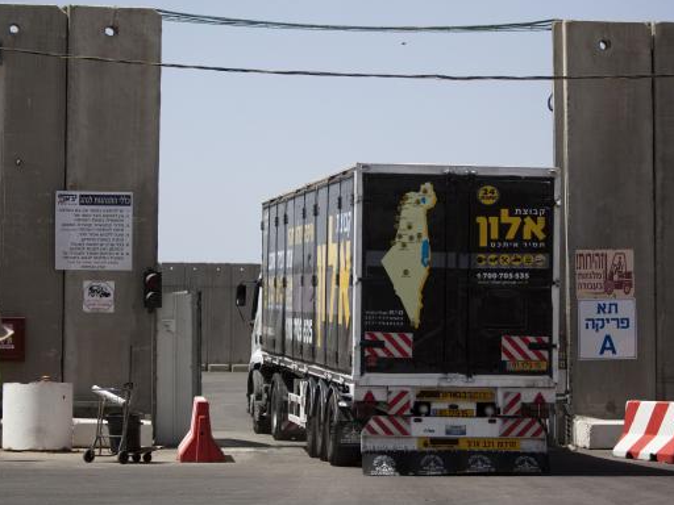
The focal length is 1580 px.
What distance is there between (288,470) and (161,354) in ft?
17.7

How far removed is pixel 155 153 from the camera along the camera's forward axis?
86.1 ft

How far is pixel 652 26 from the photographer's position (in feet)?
90.7

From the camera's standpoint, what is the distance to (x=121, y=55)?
85.7 ft

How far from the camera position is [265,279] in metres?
28.8

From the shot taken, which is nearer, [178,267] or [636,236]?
[636,236]

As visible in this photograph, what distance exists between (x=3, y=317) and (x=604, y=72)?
1101cm

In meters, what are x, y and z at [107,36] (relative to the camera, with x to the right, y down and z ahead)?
(-3.80, -3.58, 26.10)

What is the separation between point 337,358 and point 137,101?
714 centimetres

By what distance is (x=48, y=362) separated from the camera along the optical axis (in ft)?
85.0

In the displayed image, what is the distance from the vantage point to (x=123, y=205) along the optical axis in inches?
1025

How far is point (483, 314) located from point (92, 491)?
222 inches

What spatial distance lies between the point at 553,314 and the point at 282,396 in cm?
752

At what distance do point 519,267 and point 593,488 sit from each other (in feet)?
10.8

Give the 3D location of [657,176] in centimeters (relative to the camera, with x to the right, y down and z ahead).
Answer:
(556, -131, 2734)

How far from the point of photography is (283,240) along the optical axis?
2638 cm

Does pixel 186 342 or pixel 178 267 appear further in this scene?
pixel 178 267

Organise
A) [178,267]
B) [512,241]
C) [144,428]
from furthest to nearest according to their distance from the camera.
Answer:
1. [178,267]
2. [144,428]
3. [512,241]

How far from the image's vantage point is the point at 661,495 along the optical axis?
17639 mm

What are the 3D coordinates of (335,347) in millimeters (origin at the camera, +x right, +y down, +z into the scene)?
(-27, 1294, 21370)

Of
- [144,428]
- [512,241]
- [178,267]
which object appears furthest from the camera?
[178,267]

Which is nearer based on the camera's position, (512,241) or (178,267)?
(512,241)

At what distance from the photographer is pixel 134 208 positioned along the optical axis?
26.1 meters
